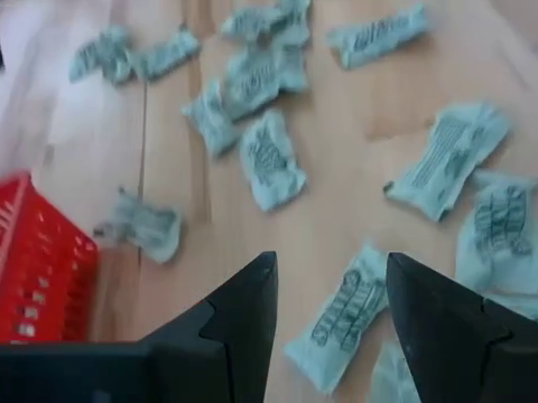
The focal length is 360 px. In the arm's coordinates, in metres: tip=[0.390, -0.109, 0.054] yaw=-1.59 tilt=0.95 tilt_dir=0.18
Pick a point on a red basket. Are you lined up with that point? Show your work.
Red basket: at (17, 255)
Spot straight below the gripper: (353, 304)
Error right in the picture: about -0.129 m
Error up in the picture: about 0.019 m
Picture right, in the arm's axes = (cos(yaw), sin(yaw)) = (cos(-1.59), sin(-1.59)) = (-0.019, -1.000)
Picture up, in the arm's axes = (-sin(yaw), cos(yaw)) = (1.000, -0.019)
Move = error right * picture right + error up * picture up = -0.129 * (-0.019, -1.000) + 0.019 * (1.000, -0.019) = (0.021, 0.129) m
Target = tip + move = (0.390, -0.109) + (0.021, 0.129) = (0.411, 0.020) m
Distance to move = sqrt(0.021^2 + 0.129^2) = 0.131 m
Lined up (within 0.02 m)? 0.131 >= 0.02, so no
